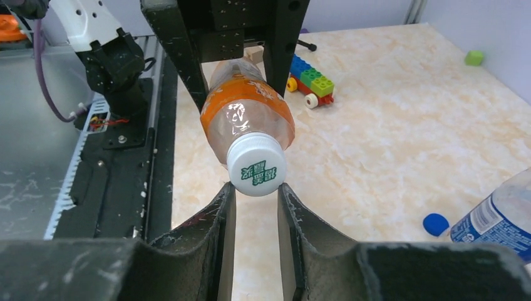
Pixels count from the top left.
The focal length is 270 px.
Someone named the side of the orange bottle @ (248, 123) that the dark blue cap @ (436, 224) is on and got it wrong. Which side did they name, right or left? Left
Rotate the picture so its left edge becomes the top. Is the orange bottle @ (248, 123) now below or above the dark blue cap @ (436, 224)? Above
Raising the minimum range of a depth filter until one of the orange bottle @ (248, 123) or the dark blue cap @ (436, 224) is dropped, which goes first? The orange bottle
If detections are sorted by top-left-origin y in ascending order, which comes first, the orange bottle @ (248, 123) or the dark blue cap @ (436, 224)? The orange bottle
